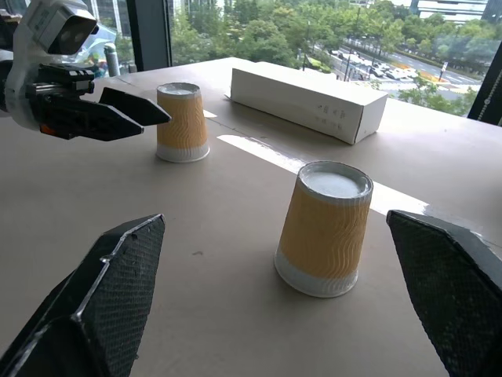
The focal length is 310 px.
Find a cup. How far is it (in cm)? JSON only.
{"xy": [318, 254], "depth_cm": 22.6}
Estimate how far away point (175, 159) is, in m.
0.40
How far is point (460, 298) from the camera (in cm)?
6.8
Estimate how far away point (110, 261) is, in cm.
6.7
